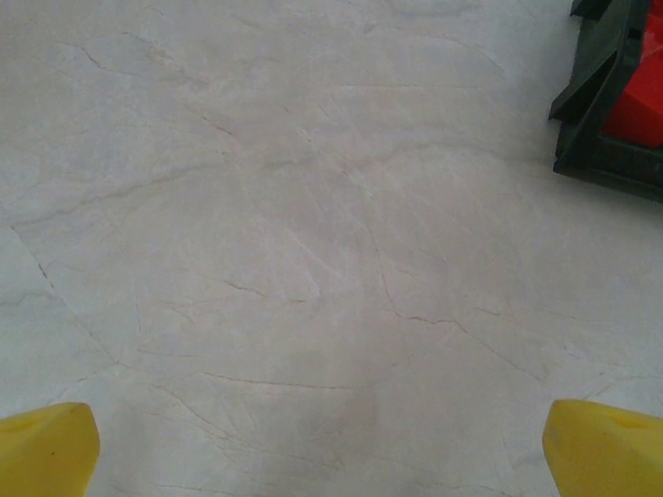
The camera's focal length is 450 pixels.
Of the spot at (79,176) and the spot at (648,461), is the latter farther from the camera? No
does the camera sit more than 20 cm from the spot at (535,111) Yes
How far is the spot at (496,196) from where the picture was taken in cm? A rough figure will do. Approximately 29 cm
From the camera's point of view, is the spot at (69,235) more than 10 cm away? Yes
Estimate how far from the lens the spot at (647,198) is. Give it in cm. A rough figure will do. Approximately 28 cm
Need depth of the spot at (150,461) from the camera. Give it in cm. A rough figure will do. Approximately 24 cm
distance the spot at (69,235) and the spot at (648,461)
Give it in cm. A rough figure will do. Approximately 29 cm
